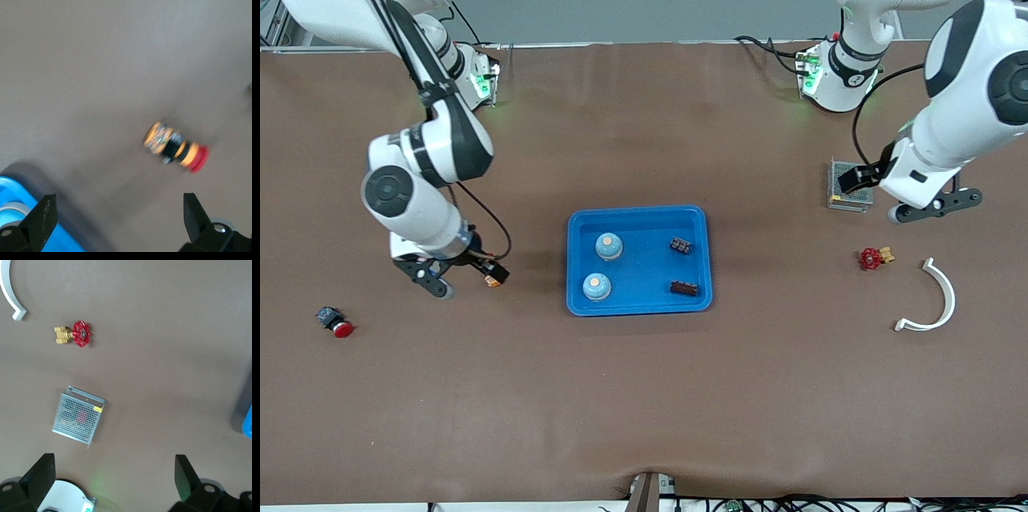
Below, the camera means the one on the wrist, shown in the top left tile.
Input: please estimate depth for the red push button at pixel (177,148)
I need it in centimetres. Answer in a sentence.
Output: The camera sees the red push button at pixel (177,148) at a depth of 26.7 cm.
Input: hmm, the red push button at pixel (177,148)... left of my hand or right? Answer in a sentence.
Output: In the photo, the red push button at pixel (177,148) is found to the right of the gripper.
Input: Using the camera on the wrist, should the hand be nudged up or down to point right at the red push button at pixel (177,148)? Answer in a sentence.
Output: To line up on the red push button at pixel (177,148), the camera view shows the gripper should go up.
